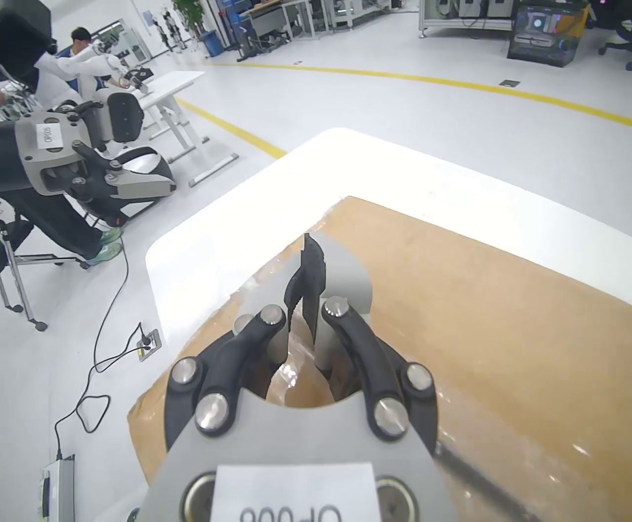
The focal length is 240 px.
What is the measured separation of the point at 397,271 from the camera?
155mm

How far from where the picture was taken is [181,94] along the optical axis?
12.909ft

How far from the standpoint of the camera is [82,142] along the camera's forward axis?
198 mm

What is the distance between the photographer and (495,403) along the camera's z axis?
0.327 feet

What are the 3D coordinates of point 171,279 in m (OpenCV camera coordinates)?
(-0.260, 0.047, 0.465)

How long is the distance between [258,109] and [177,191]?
1352 millimetres

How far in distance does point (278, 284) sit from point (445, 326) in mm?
96

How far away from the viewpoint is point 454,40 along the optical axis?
7.713 feet

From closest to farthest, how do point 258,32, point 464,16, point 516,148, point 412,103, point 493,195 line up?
point 493,195 → point 516,148 → point 412,103 → point 464,16 → point 258,32

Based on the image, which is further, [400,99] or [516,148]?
[400,99]

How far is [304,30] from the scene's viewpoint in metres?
4.062

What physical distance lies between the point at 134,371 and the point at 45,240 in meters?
1.891

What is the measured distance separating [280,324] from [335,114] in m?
2.286

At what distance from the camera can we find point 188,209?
5.613 ft

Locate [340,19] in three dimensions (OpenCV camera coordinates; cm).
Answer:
(63.5, -393.4, 366.4)

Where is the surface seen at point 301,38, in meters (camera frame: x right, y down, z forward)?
(-0.030, -3.967, 4.113)

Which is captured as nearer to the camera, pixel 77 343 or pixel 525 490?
pixel 525 490

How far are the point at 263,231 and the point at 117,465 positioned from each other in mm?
1128

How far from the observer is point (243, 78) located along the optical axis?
3461mm

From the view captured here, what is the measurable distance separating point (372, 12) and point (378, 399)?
5.682m

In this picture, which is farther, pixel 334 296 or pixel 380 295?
pixel 380 295

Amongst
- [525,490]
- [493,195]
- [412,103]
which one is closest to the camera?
[525,490]

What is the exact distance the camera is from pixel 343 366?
0.265ft
